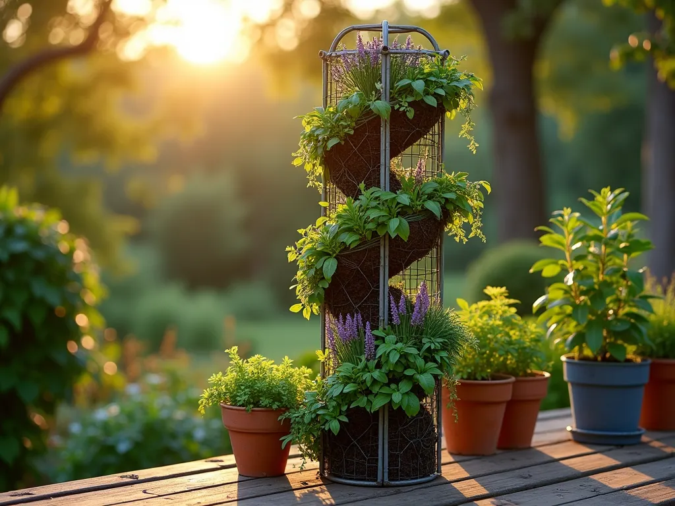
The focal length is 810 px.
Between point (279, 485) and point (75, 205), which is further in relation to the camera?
point (75, 205)

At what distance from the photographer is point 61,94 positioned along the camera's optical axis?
1243 centimetres

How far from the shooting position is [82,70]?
14.5 m

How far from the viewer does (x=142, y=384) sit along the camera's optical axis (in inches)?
305

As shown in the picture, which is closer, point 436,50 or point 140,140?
point 436,50

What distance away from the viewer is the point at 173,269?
25.8m

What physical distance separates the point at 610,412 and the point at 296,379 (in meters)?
1.59

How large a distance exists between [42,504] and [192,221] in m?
23.6

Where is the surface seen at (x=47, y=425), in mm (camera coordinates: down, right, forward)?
(1220, -2050, 5730)

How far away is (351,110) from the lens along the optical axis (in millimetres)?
3055

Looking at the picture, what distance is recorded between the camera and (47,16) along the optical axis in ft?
34.9

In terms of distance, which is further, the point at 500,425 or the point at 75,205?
the point at 75,205

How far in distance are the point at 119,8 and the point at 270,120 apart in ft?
74.7

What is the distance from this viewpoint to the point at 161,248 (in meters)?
26.0

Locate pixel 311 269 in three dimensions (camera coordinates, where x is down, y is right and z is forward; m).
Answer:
(0.06, -0.10, 3.12)

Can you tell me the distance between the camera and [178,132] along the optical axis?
44.2 ft

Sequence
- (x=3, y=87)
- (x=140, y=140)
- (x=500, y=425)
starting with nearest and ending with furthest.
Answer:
1. (x=500, y=425)
2. (x=3, y=87)
3. (x=140, y=140)

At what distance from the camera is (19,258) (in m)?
4.57

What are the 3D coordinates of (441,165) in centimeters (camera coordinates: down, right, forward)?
(-35, 42, 326)

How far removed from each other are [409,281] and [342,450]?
0.74 metres

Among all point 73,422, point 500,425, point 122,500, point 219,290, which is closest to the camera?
point 122,500

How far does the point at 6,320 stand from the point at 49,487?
1818 millimetres

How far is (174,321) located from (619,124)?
14.4 meters
